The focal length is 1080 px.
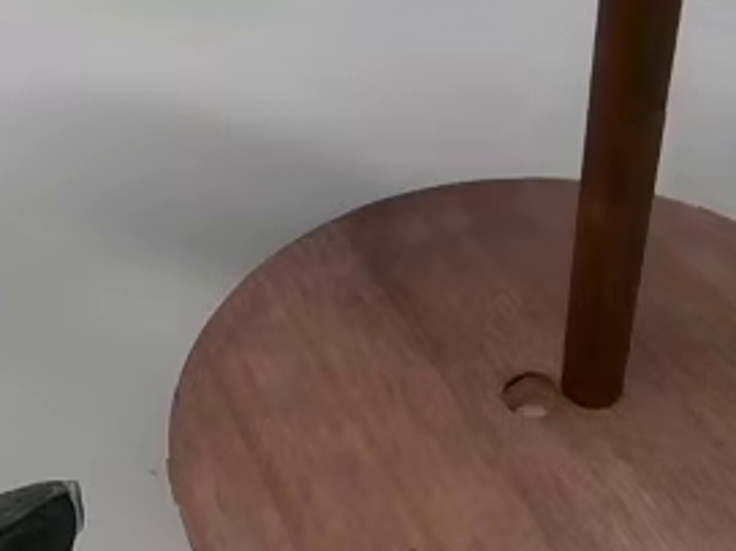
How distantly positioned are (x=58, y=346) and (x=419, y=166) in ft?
0.349

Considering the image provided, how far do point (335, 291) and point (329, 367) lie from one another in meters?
0.023

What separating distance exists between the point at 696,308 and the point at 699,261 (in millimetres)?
16

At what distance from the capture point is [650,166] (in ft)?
0.562

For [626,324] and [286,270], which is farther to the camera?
[286,270]

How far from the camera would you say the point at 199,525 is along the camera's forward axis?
184mm

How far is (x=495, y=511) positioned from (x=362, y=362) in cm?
4.5

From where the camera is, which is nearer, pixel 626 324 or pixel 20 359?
pixel 626 324

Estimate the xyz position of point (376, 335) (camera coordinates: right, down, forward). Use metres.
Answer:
(0.002, 0.013, 0.219)

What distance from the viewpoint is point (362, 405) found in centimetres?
20.4

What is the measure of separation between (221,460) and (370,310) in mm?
48

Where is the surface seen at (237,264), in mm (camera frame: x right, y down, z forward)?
(-32, -2, 259)

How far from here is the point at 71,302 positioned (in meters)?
0.251

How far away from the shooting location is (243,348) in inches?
8.56

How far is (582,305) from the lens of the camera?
189mm

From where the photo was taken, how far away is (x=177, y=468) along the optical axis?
195 millimetres

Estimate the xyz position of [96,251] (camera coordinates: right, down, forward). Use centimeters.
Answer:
(-6.7, -0.6, 26.5)

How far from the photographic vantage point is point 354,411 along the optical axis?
203mm

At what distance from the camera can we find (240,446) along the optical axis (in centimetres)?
19.8
